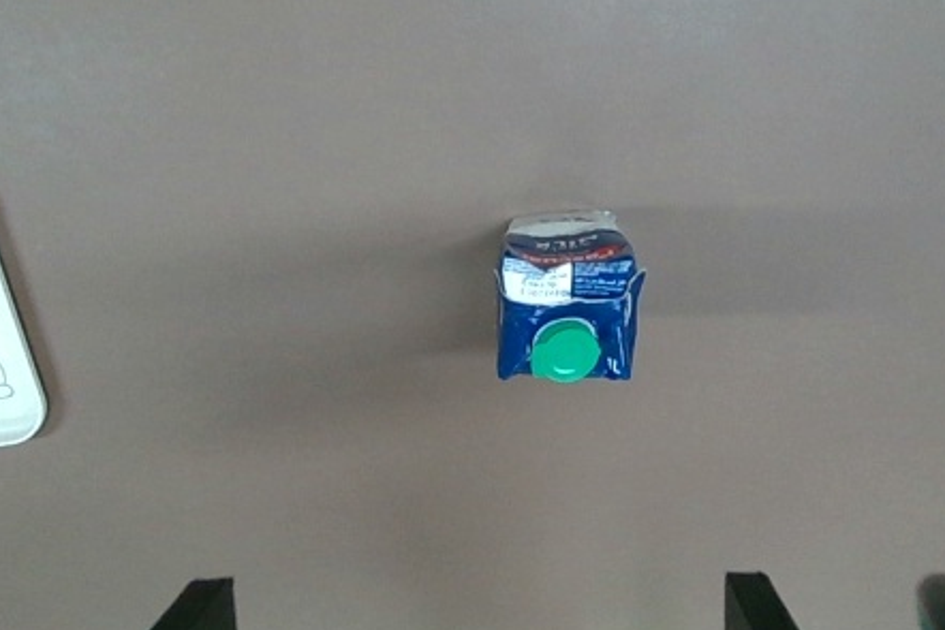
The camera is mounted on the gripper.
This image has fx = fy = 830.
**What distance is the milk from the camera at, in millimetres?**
405 millimetres

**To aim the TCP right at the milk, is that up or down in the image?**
up

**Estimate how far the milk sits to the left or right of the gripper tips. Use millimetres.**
right: 30 millimetres

